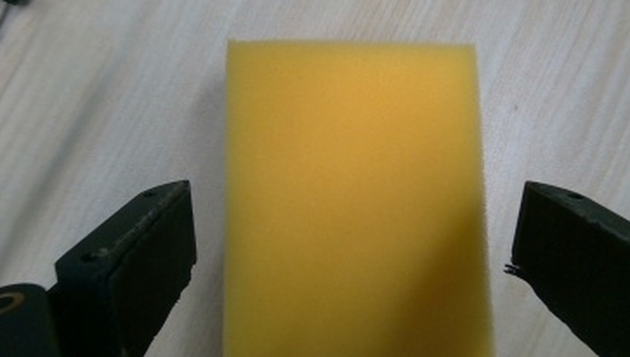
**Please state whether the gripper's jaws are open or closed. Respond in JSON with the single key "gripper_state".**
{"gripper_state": "open"}

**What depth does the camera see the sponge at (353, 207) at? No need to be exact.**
10 centimetres

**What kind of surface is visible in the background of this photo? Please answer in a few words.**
A light, wood-grained surface.

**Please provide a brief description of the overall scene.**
A rectangular yellow block with a soft, sponge-like appearance lies on a pale surface with a wood-grain pattern. The two dark jaws of a gripper are visible, one on either side of the block. A shadow darkens the lower right part of the block.

